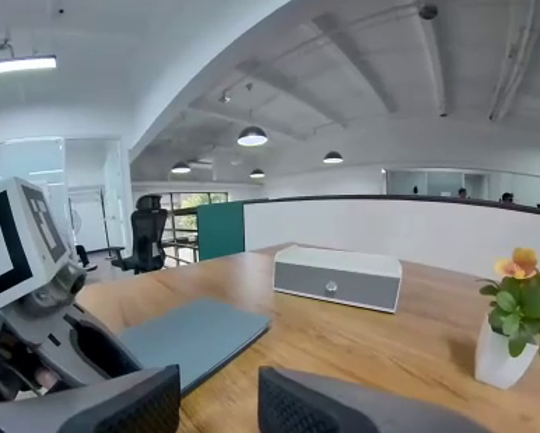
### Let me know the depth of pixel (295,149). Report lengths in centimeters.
approx. 670.6 centimeters

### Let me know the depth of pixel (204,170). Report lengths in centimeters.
approx. 587.3 centimeters

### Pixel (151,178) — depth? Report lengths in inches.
approx. 192.3 inches

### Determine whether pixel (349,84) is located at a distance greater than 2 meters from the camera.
yes

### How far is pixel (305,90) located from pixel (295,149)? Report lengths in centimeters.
approx. 230.5 centimeters

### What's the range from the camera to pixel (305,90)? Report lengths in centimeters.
approx. 448.8 centimeters

